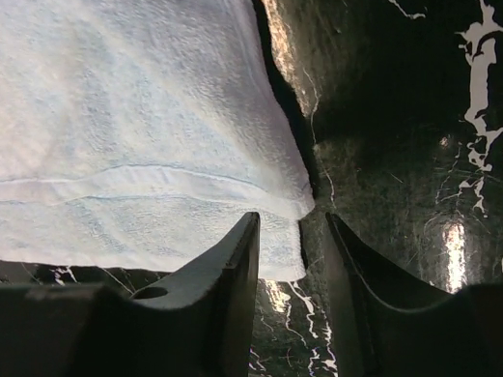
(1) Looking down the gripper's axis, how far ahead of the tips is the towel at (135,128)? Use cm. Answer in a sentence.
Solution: Looking down the gripper's axis, the fingertips are behind the towel at (135,128) by 5.4 centimeters.
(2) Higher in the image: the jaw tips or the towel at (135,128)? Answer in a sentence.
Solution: In the image, the towel at (135,128) appears higher than the jaw tips.
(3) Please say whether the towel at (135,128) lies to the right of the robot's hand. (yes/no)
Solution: no
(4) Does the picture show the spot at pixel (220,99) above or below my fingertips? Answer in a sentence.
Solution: The spot at pixel (220,99) appears above the fingertips in the picture.
